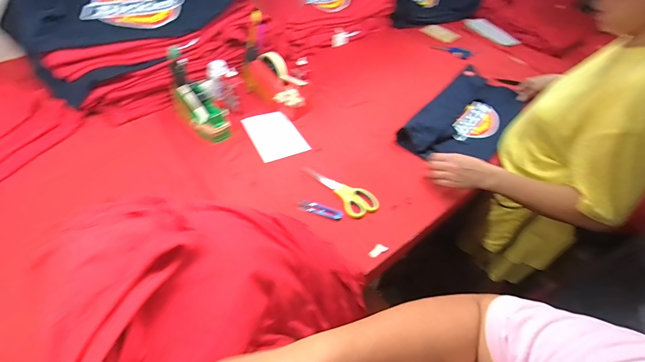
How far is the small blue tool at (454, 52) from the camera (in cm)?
119.3
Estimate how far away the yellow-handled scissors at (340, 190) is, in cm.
72.1
